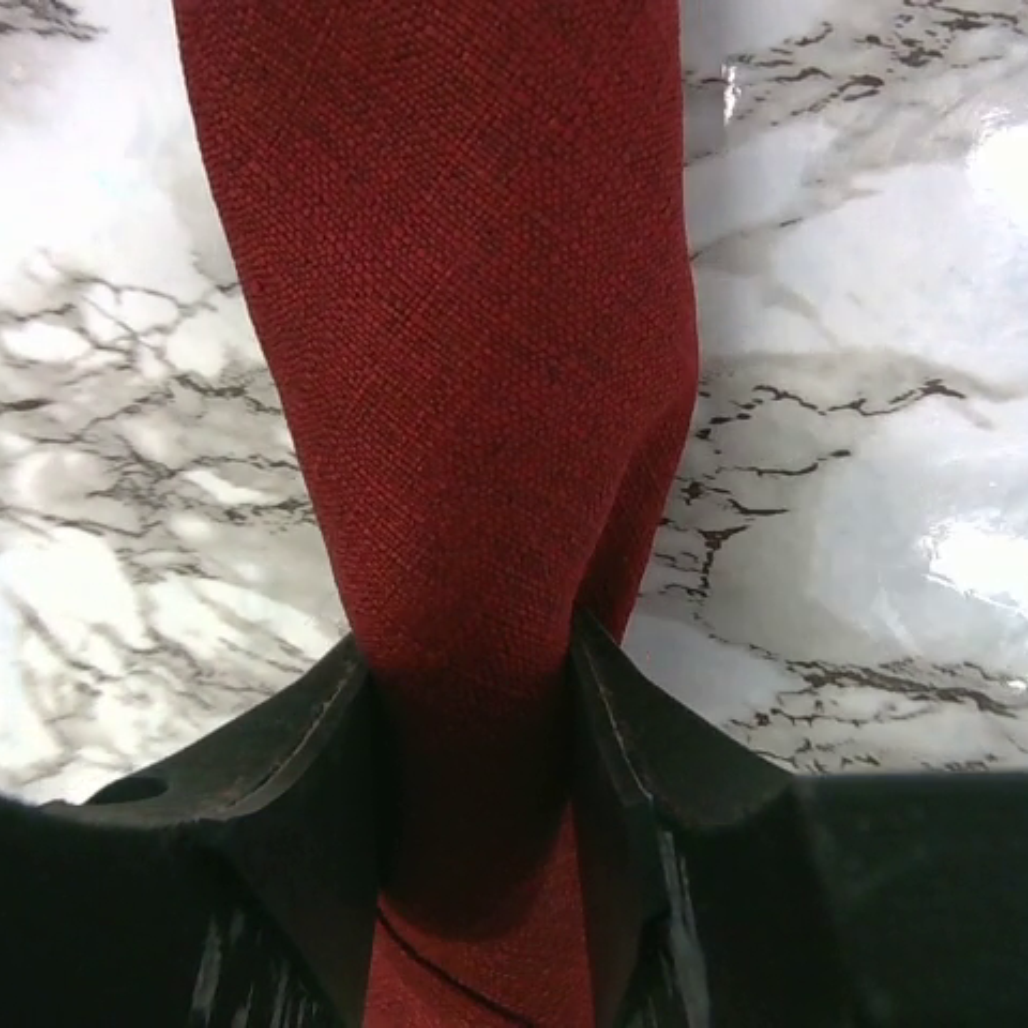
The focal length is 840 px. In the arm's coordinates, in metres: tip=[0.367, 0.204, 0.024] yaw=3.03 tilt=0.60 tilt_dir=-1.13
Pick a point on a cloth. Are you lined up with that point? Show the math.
Cloth: at (446, 176)
Spot straight below the gripper: (501, 605)
Offset right in the image ≈ 0.011 m (as if seen from straight overhead; perspective puts the point's pixel left of the landing spot)
Offset up in the image ≈ 0.074 m
Image right, in the arm's axes = (cos(yaw), sin(yaw)) = (cos(3.03), sin(3.03)) = (-0.994, 0.111)
Image up, in the arm's axes = (-sin(yaw), cos(yaw)) = (-0.111, -0.994)
Move = offset right × image right + offset up × image up = 0.011 × (-0.994, 0.111) + 0.074 × (-0.111, -0.994) = (-0.019, -0.072) m
Goal = tip + move = (0.367, 0.204) + (-0.019, -0.072) = (0.348, 0.132) m
Distance to move = √((-0.019)² + (-0.072)²) = 0.074 m
Lined up (within 0.02 m)? 0.074 ≥ 0.02, so no
